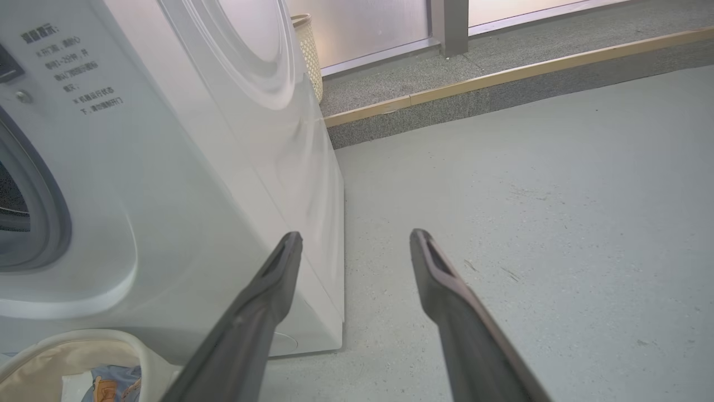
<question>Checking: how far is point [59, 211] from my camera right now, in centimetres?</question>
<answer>around 23.0 centimetres</answer>
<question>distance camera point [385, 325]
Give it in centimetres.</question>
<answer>around 45.2 centimetres</answer>
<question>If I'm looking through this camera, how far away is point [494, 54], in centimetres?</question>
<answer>around 86.8 centimetres</answer>
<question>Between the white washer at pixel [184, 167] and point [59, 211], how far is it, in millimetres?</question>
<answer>around 157 millimetres</answer>
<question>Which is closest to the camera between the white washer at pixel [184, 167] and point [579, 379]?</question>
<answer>the white washer at pixel [184, 167]</answer>
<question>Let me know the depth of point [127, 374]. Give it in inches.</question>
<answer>around 13.0 inches</answer>
